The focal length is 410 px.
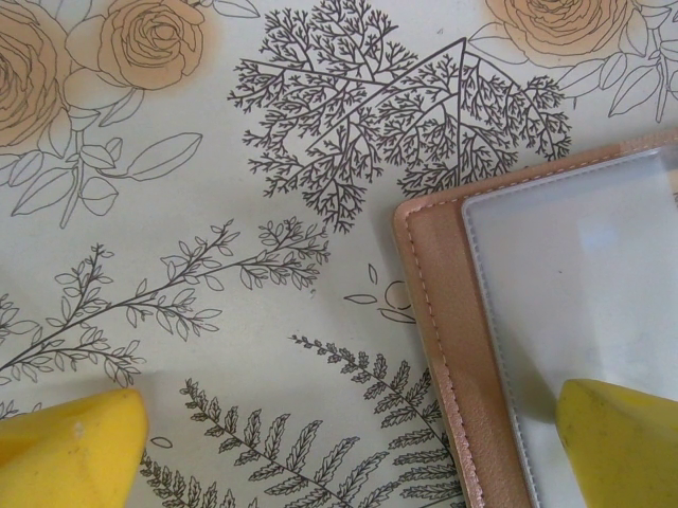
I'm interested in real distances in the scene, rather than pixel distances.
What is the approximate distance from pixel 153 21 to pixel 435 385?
0.381 feet

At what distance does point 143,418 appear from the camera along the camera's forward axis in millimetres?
95

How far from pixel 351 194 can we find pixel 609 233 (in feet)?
0.216

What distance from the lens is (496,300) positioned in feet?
0.330

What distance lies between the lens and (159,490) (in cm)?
9.9

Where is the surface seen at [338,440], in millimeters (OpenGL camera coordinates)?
(-1, -45, -100)

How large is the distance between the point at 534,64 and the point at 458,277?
0.059 metres

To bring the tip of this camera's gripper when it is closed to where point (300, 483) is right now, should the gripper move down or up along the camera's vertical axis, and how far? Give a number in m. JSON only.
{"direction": "down", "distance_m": 0.021}

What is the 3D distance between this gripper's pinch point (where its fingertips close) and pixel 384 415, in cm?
1.2

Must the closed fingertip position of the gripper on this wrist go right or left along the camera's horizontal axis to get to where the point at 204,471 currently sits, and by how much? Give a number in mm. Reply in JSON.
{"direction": "left", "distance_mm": 35}

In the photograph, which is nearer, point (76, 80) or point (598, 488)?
point (598, 488)

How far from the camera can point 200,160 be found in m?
0.103

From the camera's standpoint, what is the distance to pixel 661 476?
0.064 metres

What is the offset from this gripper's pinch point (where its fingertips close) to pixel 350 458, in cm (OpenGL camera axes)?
(0.0, -1.6, -0.7)

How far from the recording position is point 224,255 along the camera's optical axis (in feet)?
0.335

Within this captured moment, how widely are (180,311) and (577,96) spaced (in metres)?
0.115

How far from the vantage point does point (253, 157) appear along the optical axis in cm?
10.3

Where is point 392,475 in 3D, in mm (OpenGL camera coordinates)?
(12, -54, -100)

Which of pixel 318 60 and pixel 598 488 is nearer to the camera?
pixel 598 488

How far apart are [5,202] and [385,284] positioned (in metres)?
0.097

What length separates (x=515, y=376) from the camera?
98mm

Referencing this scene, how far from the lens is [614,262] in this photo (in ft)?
0.337

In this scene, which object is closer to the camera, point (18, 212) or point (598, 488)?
point (598, 488)

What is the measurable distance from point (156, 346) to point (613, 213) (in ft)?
0.390

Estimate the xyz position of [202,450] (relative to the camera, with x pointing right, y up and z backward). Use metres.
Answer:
(-0.034, -0.048, -0.100)
